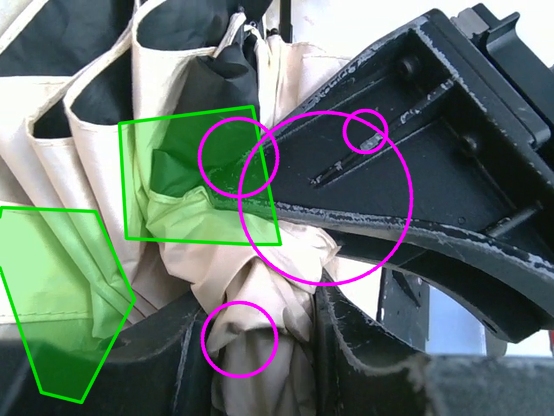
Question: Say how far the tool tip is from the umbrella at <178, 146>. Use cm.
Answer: 6

